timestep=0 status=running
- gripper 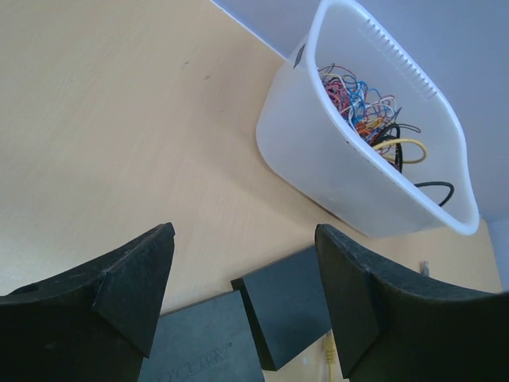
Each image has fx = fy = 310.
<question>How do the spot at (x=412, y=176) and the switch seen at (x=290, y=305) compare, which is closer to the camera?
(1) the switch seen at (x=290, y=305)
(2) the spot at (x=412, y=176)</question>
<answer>(1) the switch seen at (x=290, y=305)</answer>
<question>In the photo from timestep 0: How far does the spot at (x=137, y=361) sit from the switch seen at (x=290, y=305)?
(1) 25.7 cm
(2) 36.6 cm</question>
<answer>(1) 25.7 cm</answer>
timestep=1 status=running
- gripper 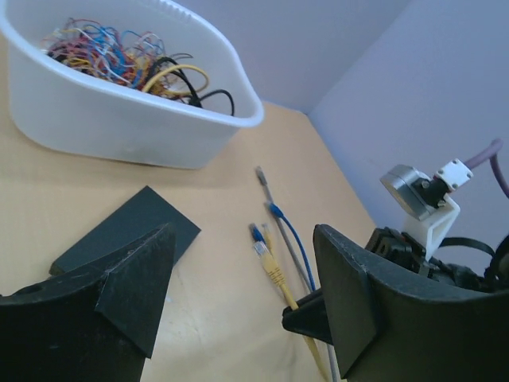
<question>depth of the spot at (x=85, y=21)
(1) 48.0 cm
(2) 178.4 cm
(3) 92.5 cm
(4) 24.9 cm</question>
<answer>(1) 48.0 cm</answer>
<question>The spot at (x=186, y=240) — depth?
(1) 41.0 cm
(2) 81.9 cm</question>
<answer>(1) 41.0 cm</answer>
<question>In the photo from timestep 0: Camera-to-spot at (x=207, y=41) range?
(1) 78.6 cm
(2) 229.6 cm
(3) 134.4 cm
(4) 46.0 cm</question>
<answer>(4) 46.0 cm</answer>
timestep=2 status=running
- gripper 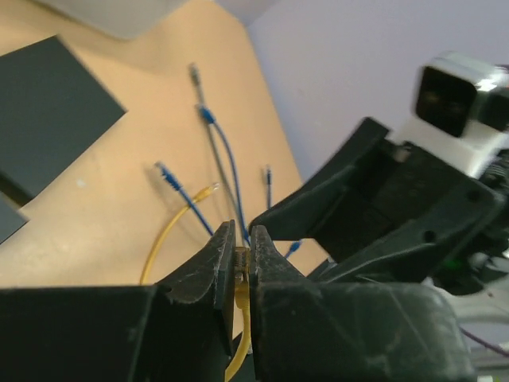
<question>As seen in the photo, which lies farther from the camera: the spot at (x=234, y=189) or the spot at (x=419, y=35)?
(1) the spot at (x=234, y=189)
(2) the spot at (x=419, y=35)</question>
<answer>(2) the spot at (x=419, y=35)</answer>
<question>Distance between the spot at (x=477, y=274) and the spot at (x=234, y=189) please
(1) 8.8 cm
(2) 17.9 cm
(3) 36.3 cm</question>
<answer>(3) 36.3 cm</answer>
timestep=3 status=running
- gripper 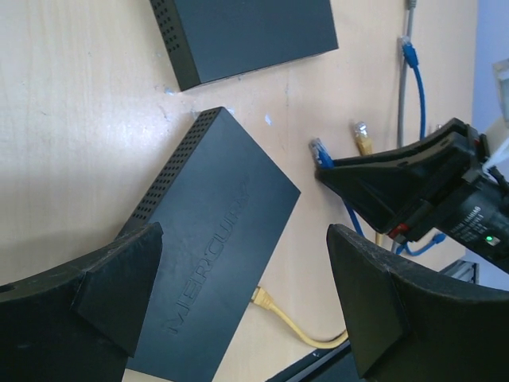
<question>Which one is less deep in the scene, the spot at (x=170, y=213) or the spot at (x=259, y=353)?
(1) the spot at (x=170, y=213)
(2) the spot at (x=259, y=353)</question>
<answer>(1) the spot at (x=170, y=213)</answer>
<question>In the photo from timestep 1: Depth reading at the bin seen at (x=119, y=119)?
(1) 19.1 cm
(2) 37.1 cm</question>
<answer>(2) 37.1 cm</answer>
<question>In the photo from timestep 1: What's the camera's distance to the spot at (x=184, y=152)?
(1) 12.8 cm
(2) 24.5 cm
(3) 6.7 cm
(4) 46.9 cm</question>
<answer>(4) 46.9 cm</answer>
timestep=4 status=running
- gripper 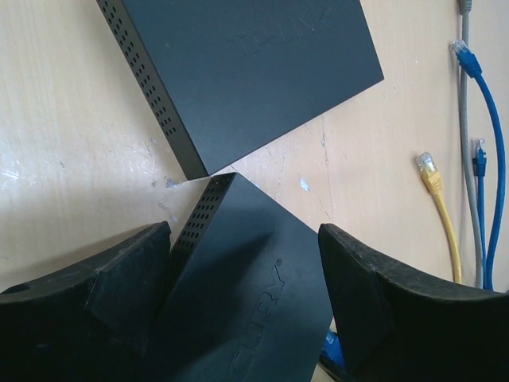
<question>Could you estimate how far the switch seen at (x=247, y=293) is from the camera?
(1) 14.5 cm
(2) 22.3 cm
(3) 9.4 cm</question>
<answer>(1) 14.5 cm</answer>
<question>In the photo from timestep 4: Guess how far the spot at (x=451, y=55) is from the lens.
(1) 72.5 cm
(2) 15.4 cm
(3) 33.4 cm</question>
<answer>(3) 33.4 cm</answer>
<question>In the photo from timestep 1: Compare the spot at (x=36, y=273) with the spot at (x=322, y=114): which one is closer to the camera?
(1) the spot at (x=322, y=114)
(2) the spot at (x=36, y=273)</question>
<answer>(2) the spot at (x=36, y=273)</answer>
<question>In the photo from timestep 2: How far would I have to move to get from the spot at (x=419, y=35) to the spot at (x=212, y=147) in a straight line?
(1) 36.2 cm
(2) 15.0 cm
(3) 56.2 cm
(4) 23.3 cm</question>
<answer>(3) 56.2 cm</answer>
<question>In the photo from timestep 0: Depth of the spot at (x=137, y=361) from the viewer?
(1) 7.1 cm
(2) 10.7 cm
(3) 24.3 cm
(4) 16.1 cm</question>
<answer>(2) 10.7 cm</answer>
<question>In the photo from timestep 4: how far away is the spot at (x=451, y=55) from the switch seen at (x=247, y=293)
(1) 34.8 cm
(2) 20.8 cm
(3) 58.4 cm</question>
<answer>(1) 34.8 cm</answer>
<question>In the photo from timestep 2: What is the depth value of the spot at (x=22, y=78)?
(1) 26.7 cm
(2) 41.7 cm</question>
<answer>(1) 26.7 cm</answer>
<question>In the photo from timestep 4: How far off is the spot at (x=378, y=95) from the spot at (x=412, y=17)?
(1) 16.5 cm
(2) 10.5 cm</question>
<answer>(2) 10.5 cm</answer>
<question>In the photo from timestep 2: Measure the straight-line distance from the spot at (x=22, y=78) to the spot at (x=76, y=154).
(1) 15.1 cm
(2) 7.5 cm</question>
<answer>(2) 7.5 cm</answer>
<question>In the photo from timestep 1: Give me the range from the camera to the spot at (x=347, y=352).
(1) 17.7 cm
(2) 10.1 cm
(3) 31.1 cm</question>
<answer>(2) 10.1 cm</answer>
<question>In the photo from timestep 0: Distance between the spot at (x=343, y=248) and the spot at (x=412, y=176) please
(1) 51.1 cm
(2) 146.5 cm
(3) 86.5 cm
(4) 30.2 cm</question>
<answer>(1) 51.1 cm</answer>
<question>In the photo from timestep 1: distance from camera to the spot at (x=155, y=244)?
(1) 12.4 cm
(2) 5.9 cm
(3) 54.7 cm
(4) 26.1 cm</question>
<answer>(1) 12.4 cm</answer>
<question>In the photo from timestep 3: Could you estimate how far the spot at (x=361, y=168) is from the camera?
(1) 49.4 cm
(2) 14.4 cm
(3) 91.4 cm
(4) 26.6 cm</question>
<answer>(4) 26.6 cm</answer>
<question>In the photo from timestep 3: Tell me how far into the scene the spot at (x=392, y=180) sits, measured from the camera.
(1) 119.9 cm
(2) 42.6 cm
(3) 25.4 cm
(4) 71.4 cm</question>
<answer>(3) 25.4 cm</answer>
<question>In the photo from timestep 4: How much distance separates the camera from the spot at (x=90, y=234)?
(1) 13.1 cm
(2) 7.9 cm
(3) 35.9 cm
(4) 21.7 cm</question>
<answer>(1) 13.1 cm</answer>
